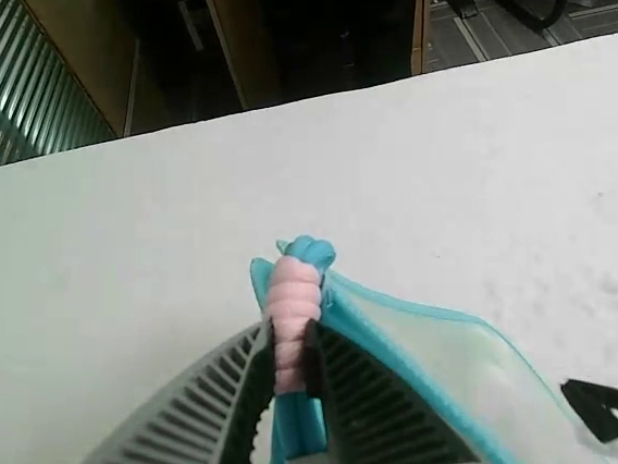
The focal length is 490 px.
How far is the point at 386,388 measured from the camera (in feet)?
0.323

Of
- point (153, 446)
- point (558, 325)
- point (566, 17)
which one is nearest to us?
point (153, 446)

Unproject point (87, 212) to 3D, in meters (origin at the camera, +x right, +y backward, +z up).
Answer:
(-0.203, -0.452, 0.017)

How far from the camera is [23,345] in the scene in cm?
37.9

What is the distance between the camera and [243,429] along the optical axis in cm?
9.7

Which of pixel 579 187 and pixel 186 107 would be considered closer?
pixel 579 187

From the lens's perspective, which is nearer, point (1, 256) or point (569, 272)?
point (569, 272)

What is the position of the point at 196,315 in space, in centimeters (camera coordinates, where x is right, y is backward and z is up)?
(-8.4, -36.9, -6.2)

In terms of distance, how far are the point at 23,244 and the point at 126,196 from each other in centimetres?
9.8

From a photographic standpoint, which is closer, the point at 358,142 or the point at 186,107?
the point at 358,142

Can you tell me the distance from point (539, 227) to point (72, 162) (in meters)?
0.436

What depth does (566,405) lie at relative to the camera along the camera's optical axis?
11.18 inches

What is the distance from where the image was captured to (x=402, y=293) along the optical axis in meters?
0.351

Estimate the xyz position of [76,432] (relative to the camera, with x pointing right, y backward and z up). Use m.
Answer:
(-0.155, -0.331, -0.134)

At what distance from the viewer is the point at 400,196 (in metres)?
0.404

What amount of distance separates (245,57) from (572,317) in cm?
130.1

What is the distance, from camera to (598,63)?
46.0 centimetres

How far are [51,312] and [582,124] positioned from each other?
465 millimetres

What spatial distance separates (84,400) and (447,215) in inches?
11.73

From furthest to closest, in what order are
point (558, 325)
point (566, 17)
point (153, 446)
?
point (566, 17), point (558, 325), point (153, 446)

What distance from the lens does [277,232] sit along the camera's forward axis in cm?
40.1

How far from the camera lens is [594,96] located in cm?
43.7

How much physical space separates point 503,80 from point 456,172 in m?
0.127
